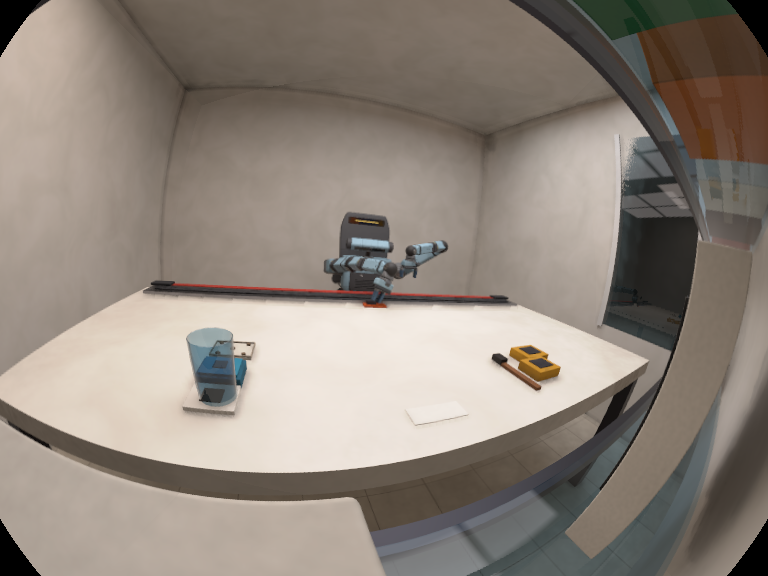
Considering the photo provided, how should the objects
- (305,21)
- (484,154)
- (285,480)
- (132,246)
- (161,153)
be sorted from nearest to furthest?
(285,480)
(305,21)
(132,246)
(161,153)
(484,154)

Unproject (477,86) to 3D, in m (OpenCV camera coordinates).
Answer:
(0.913, -1.968, 2.014)

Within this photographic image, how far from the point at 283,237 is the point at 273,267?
0.35 meters

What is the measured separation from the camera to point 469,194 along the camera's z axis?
10.892 feet

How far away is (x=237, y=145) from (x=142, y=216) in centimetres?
125.8

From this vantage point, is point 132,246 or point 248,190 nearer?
point 132,246

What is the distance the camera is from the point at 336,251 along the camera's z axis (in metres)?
2.97

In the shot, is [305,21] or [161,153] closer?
[305,21]

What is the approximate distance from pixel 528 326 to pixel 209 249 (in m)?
3.02

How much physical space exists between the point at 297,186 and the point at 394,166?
1138 millimetres

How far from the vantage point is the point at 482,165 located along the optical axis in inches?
129.39

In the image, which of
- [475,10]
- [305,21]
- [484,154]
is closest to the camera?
[475,10]

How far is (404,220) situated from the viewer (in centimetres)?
313.0

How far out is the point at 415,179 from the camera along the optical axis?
3055mm

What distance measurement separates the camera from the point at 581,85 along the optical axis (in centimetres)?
141.7

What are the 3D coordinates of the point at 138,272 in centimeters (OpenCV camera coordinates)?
(-239.5, -15.1, 186.3)

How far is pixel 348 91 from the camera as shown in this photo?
2.46 metres

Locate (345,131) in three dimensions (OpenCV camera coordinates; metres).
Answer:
(-0.434, -1.766, 2.677)

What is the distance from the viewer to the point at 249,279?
2.73 metres

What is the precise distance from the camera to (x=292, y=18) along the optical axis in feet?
3.91

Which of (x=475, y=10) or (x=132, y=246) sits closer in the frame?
(x=475, y=10)

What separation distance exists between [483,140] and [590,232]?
83.42 inches

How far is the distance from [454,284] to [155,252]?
3.71m
